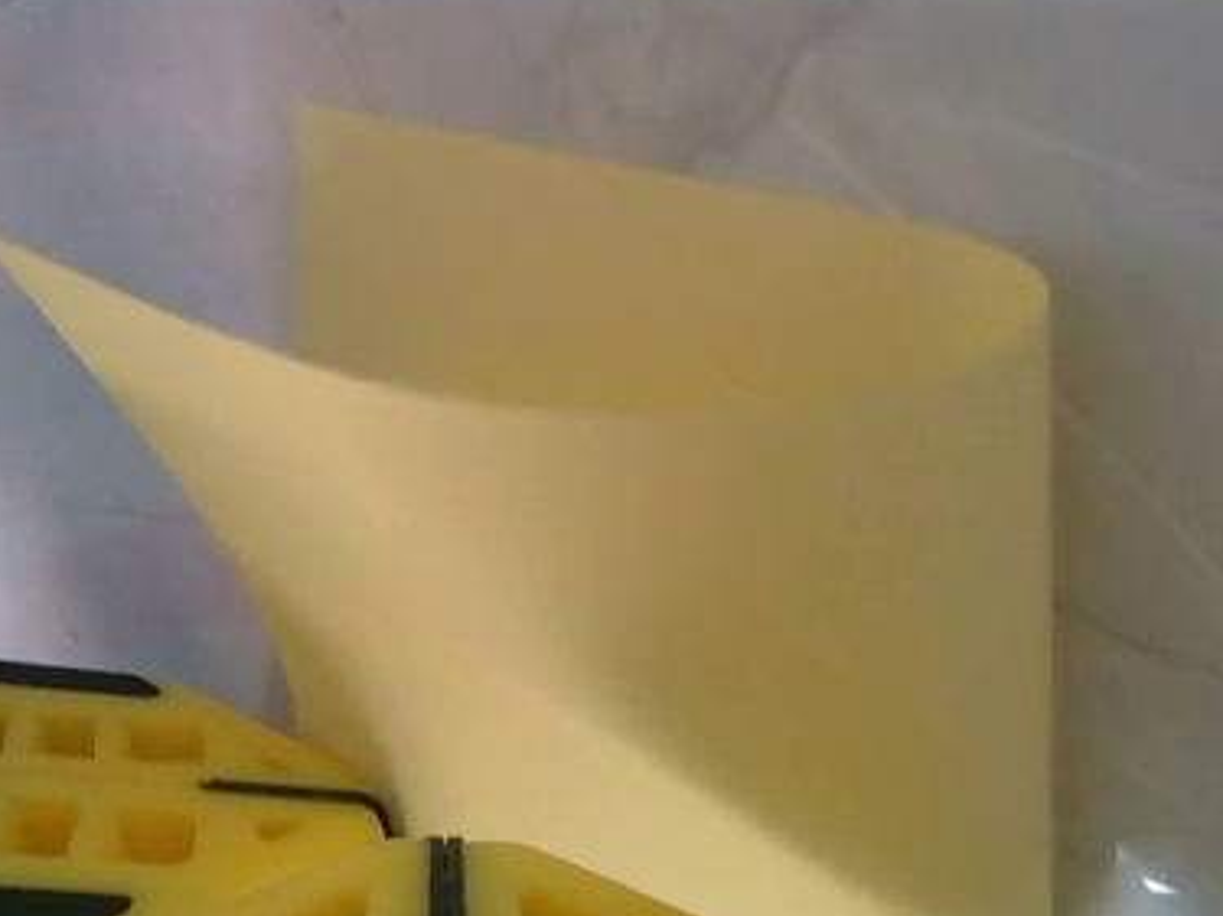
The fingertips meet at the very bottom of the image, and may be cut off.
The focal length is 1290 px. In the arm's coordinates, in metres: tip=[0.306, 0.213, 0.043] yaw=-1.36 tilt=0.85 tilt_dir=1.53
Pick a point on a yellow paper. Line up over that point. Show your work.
Yellow paper: at (627, 506)
Spot straight below the gripper: (716, 754)
Offset right in the picture: about -0.009 m
Offset up in the picture: about 0.022 m
Picture right, in the arm's axes = (cos(yaw), sin(yaw)) = (cos(-1.36), sin(-1.36)) = (0.209, -0.978)
Picture up, in the arm's axes = (-sin(yaw), cos(yaw)) = (0.978, 0.209)
Move = offset right * picture right + offset up * picture up = -0.009 * (0.209, -0.978) + 0.022 * (0.978, 0.209) = (0.020, 0.013) m
Target = tip + move = (0.306, 0.213) + (0.020, 0.013) = (0.326, 0.226) m
Length of the move = sqrt(0.020^2 + 0.013^2) = 0.024 m
Already lined up (within 0.02 m)? 0.024 >= 0.02, so no
